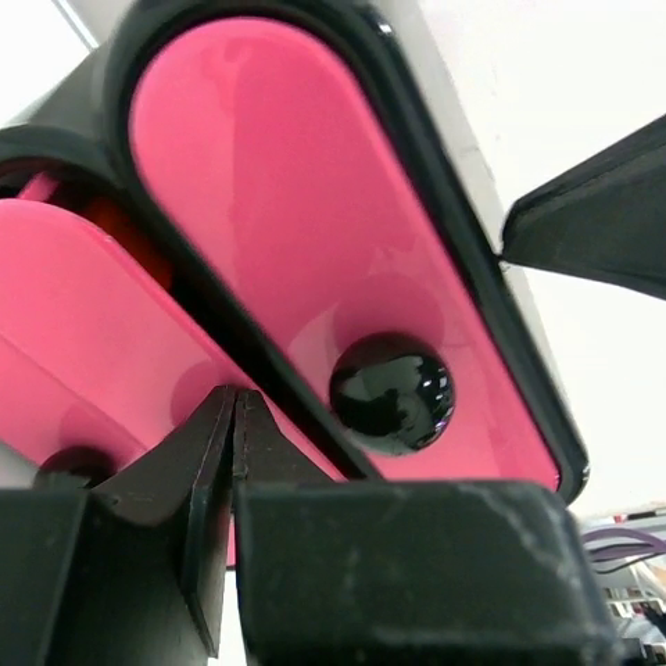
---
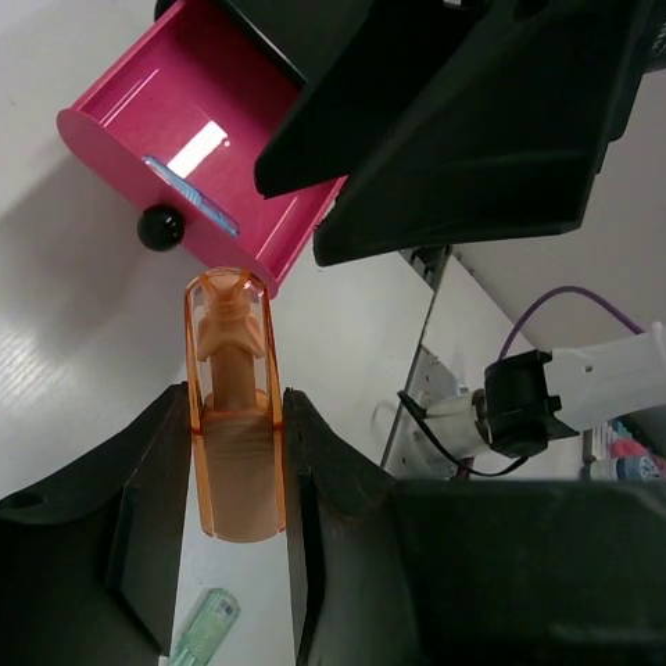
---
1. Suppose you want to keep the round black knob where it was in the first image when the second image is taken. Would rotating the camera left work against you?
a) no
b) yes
a
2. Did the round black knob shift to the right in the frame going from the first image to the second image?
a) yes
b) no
b
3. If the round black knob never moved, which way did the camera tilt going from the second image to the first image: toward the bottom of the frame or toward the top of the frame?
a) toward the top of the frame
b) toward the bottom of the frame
a
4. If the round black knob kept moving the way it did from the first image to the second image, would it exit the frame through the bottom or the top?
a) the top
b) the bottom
a
